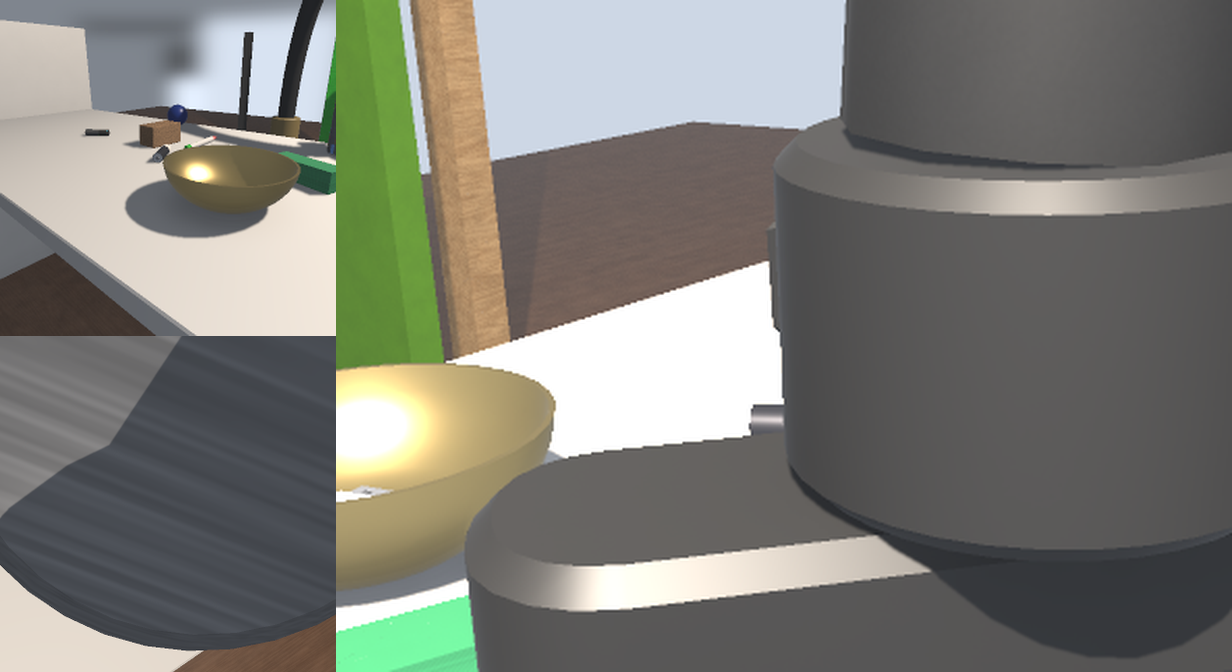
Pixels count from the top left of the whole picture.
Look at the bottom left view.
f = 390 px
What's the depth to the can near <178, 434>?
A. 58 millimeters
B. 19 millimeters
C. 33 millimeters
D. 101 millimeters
C.
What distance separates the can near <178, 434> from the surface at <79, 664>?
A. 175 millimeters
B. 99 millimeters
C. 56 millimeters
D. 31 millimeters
A.
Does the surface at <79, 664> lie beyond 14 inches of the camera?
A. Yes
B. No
B.
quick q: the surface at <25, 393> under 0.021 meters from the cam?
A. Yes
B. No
B.
